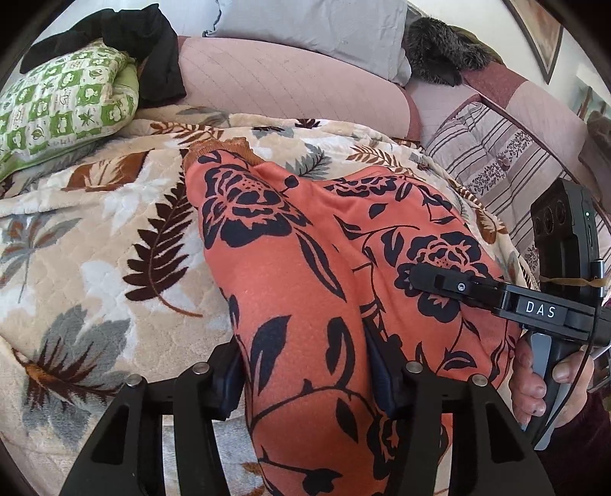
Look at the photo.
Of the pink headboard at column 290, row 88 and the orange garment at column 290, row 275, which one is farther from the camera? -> pink headboard
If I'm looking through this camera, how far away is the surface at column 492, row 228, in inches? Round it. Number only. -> 16
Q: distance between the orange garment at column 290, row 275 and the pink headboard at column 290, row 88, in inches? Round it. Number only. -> 19
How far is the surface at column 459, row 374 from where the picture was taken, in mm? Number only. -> 119
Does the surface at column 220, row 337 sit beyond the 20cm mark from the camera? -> No
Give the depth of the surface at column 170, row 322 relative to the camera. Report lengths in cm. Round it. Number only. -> 15
